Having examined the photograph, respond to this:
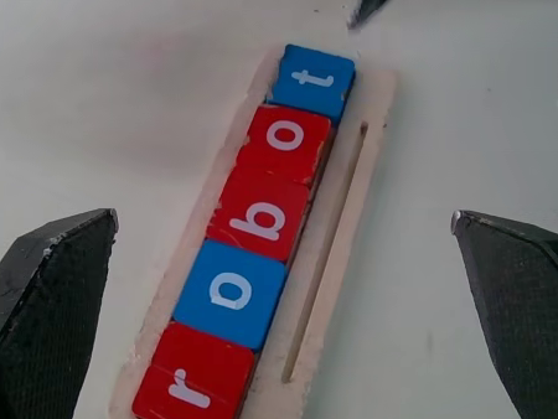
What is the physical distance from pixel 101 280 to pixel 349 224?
4.26 inches

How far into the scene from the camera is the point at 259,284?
165 millimetres

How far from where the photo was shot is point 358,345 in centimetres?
16.6

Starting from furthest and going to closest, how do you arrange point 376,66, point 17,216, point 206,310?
point 376,66 → point 17,216 → point 206,310

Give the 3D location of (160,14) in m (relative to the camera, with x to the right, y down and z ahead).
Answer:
(-0.057, -0.095, 0.231)

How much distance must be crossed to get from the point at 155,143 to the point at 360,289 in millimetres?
100

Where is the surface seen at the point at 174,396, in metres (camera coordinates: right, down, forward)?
(-0.032, 0.056, 0.148)

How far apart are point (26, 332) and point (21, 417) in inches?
0.42

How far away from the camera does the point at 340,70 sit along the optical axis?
0.681ft

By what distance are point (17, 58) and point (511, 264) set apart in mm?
224

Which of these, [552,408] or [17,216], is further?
[17,216]

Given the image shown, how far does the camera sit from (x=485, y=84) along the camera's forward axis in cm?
21.4

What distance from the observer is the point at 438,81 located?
0.703ft

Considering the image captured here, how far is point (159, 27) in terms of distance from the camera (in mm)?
227

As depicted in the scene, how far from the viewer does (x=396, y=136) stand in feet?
0.664

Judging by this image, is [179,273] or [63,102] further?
[63,102]

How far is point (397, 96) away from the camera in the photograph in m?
0.211

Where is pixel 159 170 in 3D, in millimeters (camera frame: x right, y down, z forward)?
(-48, -16, 195)

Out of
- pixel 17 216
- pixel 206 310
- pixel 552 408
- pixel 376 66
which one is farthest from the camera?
pixel 376 66

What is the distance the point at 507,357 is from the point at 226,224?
107 millimetres

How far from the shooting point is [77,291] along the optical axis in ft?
0.253

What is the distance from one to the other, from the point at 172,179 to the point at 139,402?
0.277 ft

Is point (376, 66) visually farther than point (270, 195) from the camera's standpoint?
Yes
